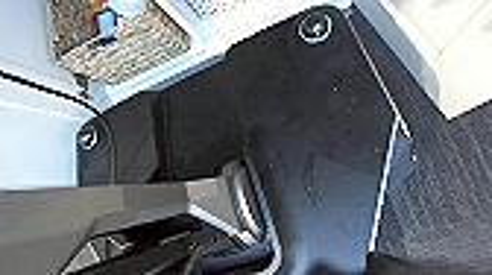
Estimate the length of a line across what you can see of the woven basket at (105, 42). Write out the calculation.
Real size ≈ 36.7 cm
Opposite edges: (54, 42), (188, 42)
Size in the image = 188 - 54 = 134 px
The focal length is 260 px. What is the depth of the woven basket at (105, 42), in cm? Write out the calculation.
Depth = focal length × real size / size in the image = 260 × 36.7 / 134 = 71.2 cm
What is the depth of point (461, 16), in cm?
36.6
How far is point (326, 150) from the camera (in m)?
0.401
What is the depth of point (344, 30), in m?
0.434
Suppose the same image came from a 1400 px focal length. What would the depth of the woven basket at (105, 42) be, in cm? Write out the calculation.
Depth = focal length × real size / size in the image = 1400 × 36.7 / 134 = 383.4 cm
